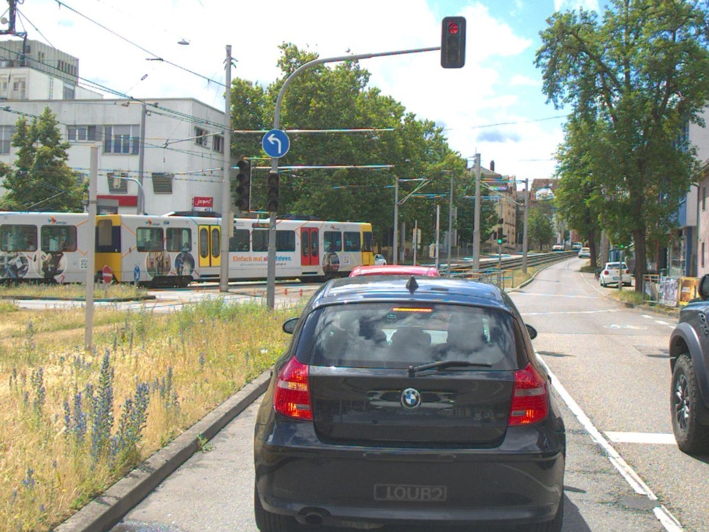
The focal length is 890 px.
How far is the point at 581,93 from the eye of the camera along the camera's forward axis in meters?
39.9

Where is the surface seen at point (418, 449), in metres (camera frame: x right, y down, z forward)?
(0.31, 0.84, 4.31)

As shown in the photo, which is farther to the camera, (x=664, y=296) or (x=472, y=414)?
(x=664, y=296)

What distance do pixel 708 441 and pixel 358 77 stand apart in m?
72.9

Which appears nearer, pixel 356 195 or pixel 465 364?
pixel 465 364

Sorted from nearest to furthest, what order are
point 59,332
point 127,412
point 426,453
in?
point 426,453 → point 127,412 → point 59,332

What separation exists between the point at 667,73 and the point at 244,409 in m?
31.8

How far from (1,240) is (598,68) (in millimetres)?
27139

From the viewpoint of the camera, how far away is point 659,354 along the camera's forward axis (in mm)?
15361

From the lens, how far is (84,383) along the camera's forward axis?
30.2ft

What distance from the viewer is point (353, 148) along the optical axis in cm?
7287

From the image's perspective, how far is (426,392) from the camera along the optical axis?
14.3ft

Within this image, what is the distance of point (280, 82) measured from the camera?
259ft

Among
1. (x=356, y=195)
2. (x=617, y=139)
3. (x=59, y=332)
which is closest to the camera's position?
(x=59, y=332)

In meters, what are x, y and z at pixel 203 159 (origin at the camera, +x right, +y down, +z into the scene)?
(-11.96, -8.07, 70.97)

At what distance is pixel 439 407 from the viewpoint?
4347mm

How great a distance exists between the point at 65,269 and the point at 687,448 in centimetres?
3657

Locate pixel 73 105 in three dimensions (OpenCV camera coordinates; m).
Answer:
(-22.19, -12.13, 71.01)

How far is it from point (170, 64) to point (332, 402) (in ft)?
61.9

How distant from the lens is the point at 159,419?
7.41 meters

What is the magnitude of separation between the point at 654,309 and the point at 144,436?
26614 millimetres

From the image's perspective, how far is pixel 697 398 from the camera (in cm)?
730

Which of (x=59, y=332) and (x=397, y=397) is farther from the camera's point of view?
(x=59, y=332)
